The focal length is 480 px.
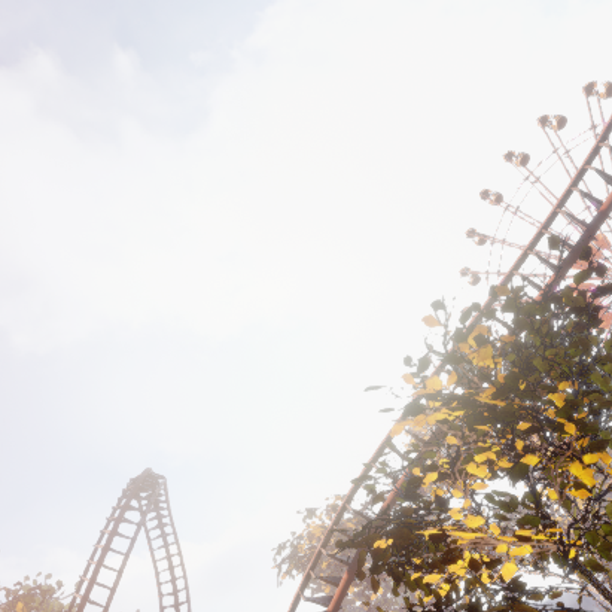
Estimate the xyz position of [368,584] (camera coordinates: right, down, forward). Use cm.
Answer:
(678, 3205, 5727)

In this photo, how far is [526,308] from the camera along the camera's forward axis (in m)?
5.69

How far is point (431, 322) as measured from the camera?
5.63 meters

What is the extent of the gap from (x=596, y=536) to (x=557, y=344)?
196 centimetres

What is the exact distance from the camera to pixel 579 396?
5.31m

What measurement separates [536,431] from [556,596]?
259 centimetres

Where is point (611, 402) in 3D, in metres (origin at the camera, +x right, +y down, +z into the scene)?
(2.58, 0.82, 4.44)

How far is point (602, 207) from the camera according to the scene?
18.1 meters

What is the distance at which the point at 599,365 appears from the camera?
5537 mm

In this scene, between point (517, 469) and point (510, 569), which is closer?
point (517, 469)

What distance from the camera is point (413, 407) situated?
16.3 feet

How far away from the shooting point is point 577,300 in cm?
534

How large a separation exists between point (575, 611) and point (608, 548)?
105 centimetres

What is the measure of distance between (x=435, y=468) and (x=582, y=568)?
1887 millimetres

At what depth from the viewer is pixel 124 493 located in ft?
102

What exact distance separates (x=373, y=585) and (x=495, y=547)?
1.59m

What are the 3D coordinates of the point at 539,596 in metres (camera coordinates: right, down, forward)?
(2.78, 3.50, 6.25)

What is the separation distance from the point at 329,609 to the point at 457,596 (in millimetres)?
14813

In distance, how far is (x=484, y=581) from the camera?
17.5ft
